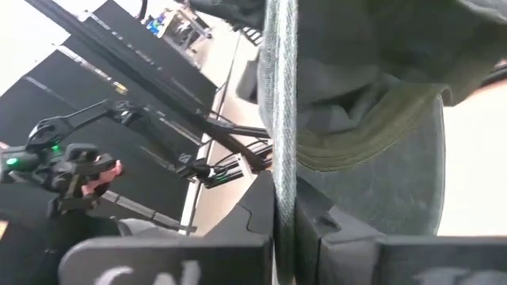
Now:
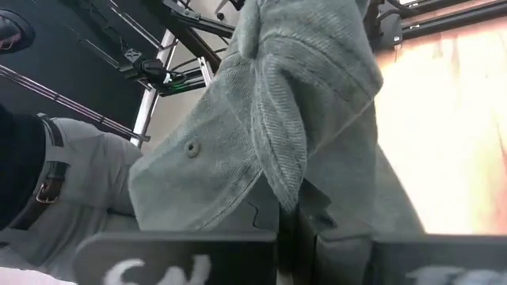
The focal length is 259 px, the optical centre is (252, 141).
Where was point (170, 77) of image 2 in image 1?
[214, 171]
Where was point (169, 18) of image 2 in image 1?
[211, 129]
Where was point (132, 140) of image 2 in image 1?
[180, 231]
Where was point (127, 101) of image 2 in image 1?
[174, 196]
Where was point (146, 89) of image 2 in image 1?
[191, 182]
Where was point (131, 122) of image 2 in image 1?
[179, 215]
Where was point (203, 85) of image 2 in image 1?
[242, 175]
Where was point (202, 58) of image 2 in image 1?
[239, 154]
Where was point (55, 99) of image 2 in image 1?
[116, 201]
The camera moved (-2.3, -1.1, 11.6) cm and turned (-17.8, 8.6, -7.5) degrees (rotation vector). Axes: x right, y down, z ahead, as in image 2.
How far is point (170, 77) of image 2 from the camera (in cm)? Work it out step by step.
In image 1: (214, 171)
Lens distortion: small
Without the rotation = (214, 171) rotated by (17.8, -8.6, 7.5) degrees = (174, 81)
Shift in x = 174 - 170 = 4 px, too small to triangulate
Estimated depth ≈ 83.8 cm
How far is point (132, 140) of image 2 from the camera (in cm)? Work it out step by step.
In image 1: (180, 231)
Lens distortion: small
Without the rotation = (180, 231) rotated by (17.8, -8.6, 7.5) degrees = (135, 137)
Shift in x = 135 - 132 = 3 px, too small to triangulate
Estimated depth ≈ 252.0 cm
